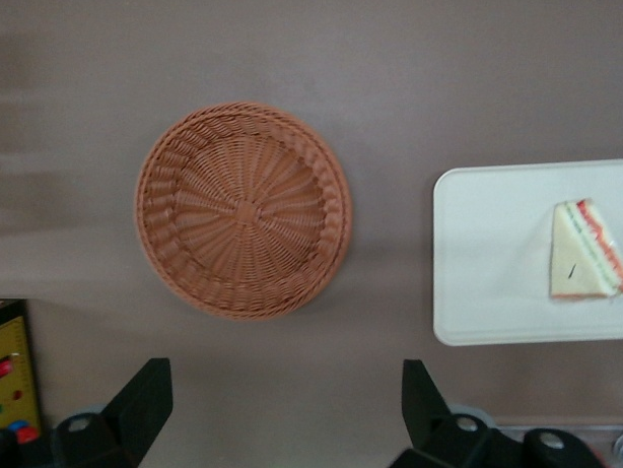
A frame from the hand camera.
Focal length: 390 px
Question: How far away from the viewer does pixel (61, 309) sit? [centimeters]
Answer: Approx. 62.3 cm

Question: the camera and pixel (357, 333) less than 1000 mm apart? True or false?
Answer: True

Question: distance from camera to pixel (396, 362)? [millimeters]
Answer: Approx. 609 mm

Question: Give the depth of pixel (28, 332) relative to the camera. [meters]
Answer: Approx. 0.632 m

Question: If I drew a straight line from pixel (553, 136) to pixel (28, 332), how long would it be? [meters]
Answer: Approx. 0.846 m

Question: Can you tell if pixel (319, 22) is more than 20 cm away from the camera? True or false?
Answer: True

